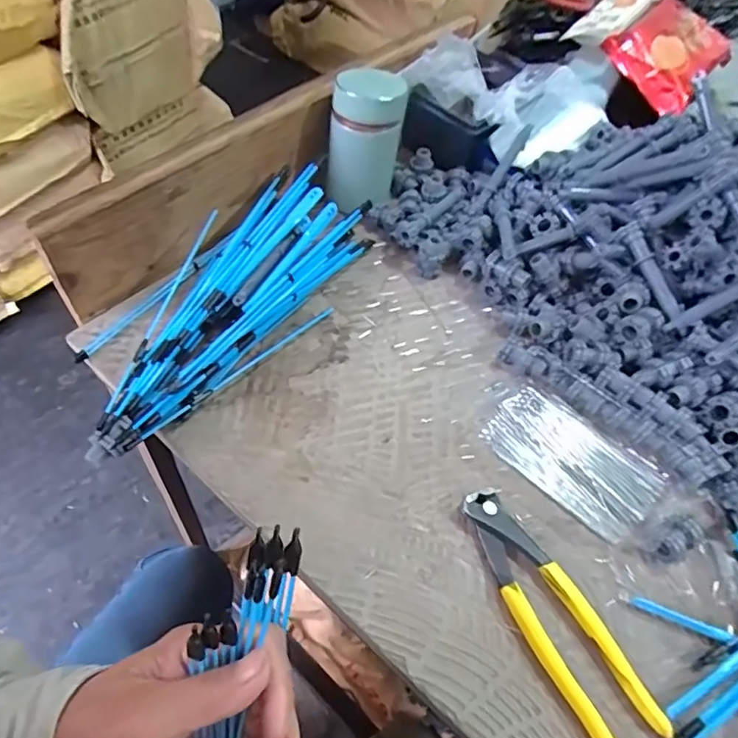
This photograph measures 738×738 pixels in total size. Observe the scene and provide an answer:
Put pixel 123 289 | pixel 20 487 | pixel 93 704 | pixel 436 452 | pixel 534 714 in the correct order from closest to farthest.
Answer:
1. pixel 93 704
2. pixel 534 714
3. pixel 436 452
4. pixel 123 289
5. pixel 20 487

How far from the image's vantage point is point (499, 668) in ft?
1.087

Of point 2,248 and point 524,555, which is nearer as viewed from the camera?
point 524,555

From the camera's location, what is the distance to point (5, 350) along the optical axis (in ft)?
4.267

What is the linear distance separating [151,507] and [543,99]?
3.266ft

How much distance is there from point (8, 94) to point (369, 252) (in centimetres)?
109.1

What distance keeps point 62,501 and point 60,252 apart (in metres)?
0.894

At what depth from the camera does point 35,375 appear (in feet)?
4.230

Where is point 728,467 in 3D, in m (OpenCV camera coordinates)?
(0.254, 0.073, 0.421)

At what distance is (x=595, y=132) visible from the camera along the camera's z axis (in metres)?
0.575

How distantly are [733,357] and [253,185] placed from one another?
418 millimetres

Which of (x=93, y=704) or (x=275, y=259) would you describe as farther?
(x=275, y=259)

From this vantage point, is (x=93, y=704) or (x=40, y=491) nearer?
(x=93, y=704)

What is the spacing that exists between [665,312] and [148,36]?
1.377m

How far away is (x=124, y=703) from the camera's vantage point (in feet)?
0.706

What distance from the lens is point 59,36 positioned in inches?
46.62

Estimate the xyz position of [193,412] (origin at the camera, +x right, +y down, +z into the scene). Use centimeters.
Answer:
(-13.4, 3.4, 40.5)

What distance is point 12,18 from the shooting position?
1.094m

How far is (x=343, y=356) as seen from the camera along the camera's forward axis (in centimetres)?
46.2

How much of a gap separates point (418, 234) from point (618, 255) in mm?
166

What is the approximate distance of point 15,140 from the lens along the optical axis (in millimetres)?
1177

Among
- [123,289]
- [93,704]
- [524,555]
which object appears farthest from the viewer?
[123,289]

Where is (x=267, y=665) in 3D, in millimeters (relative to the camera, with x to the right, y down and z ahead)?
(-44, 127, 223)
